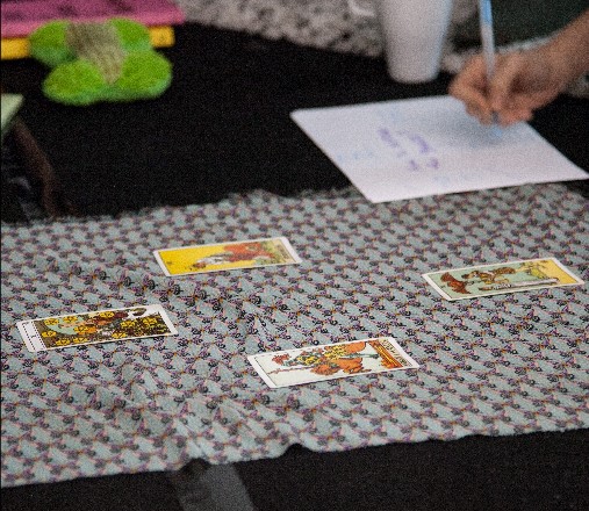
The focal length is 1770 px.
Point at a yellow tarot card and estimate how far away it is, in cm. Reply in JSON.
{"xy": [501, 278], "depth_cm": 151.5}
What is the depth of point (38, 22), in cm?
211.0
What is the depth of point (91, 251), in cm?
155.4
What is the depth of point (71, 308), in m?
1.45
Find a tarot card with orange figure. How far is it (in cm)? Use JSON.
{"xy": [330, 361], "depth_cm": 137.7}
